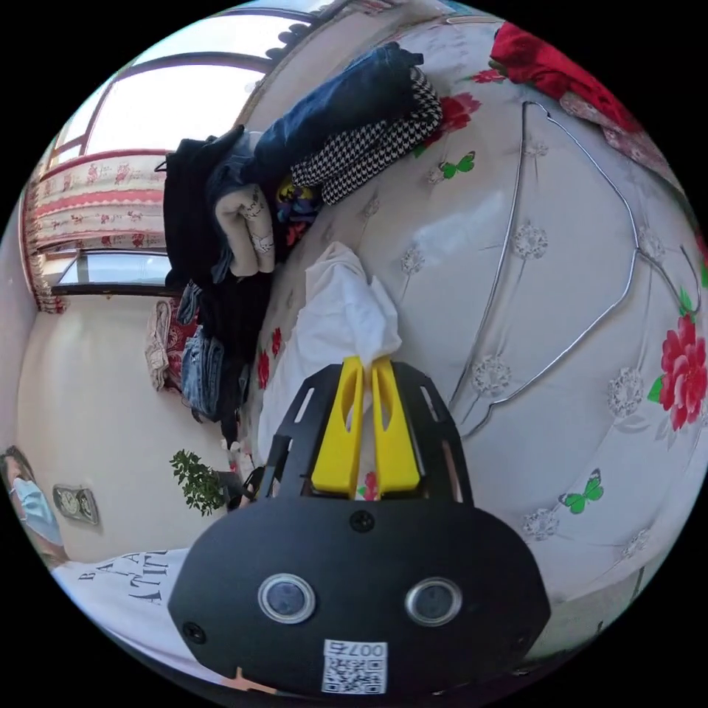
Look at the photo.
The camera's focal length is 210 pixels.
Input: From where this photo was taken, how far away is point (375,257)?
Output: ~29.5 cm
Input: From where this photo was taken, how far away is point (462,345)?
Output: ~19.3 cm
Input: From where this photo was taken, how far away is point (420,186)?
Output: ~22.5 cm
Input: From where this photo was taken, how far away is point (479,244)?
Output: ~17.3 cm
